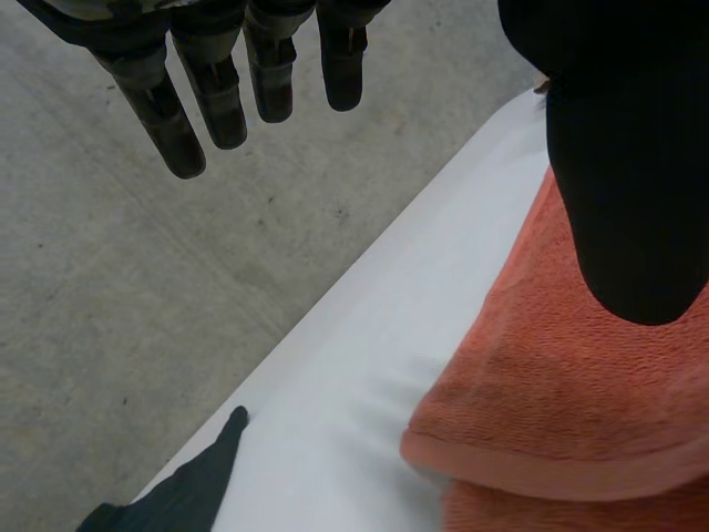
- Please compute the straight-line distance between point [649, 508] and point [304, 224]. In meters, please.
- 0.609 meters
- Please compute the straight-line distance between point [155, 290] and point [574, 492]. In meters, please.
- 0.573 meters
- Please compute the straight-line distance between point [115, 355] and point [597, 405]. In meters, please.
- 0.579 meters
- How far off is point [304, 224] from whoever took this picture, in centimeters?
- 70.4 centimeters
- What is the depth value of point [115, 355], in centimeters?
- 57.7 centimeters
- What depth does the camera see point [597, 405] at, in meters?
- 0.188 meters
